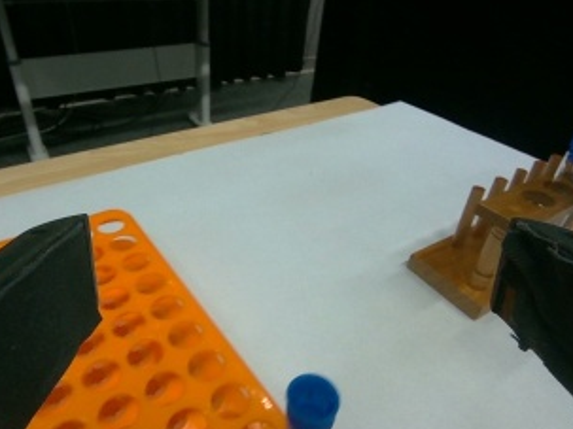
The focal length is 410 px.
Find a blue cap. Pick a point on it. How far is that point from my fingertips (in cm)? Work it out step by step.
Where the fingertips would meet: at (290, 243), depth ≈ 11.4 cm
Blue cap: at (312, 395), depth ≈ 12.6 cm
Forward = object depth - fingertip depth = 12.6 - 11.4 = 1.2 cm
Right of the fingertips ≈ 0.8 cm
Down from the fingertips ≈ 4.8 cm
Total distance = √(forward² + right² + down²) = √(1.2² + 0.8² + 4.8²) = 5.0 cm
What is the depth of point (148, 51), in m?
1.755
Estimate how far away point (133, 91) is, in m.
2.245
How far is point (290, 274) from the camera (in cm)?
33.2
